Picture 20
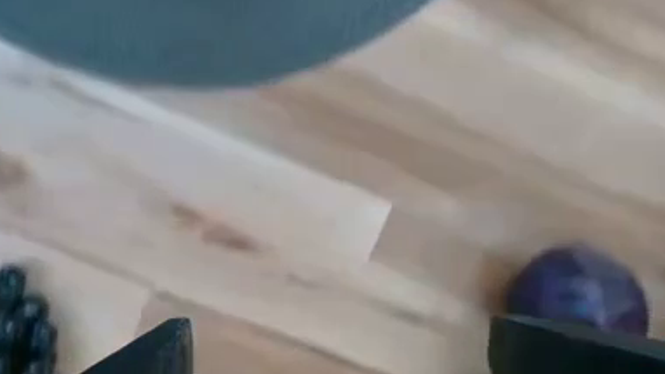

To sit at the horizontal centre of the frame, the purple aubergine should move left.
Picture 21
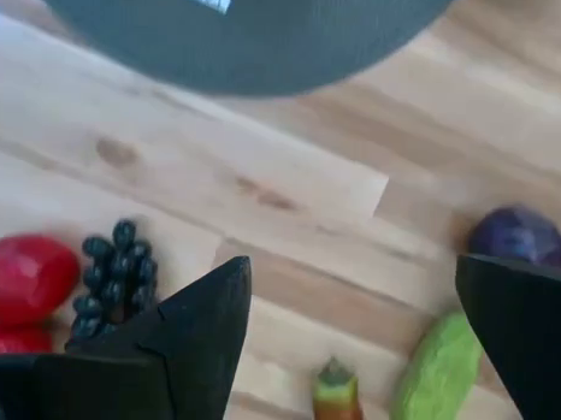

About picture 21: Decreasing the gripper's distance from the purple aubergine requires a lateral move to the right.
